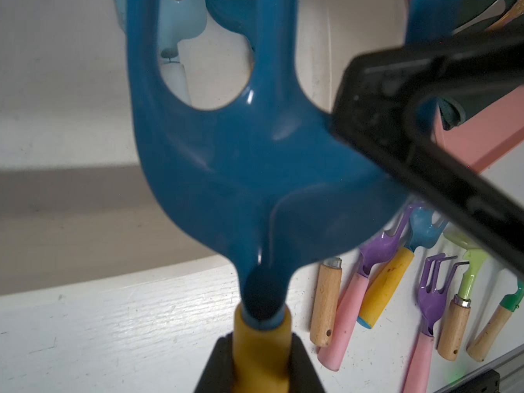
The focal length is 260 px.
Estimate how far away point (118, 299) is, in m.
0.216
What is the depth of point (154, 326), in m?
0.229
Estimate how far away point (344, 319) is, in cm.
28.7
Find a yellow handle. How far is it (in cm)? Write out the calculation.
Location: (382, 290)
Edge pixels: (361, 324), (406, 248)
Size in the image = sqrt((406 - 361)**2 + (324 - 248)**2) = 88 px
Real size ~ 10.2 cm
Depth = focal length * real size / size in the image = 260 * 10.2 / 88 = 30.1 cm
